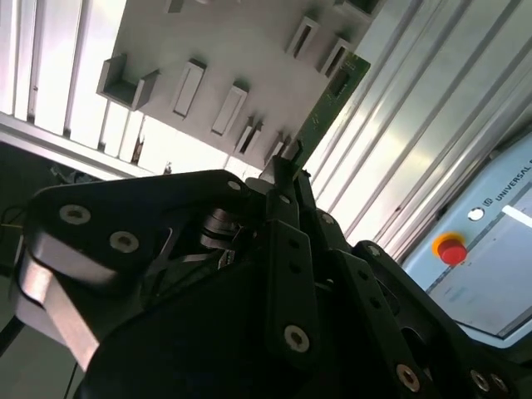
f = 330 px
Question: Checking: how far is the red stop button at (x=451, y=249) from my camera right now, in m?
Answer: 0.372 m.

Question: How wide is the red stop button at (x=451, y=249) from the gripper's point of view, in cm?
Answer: 2.8 cm.

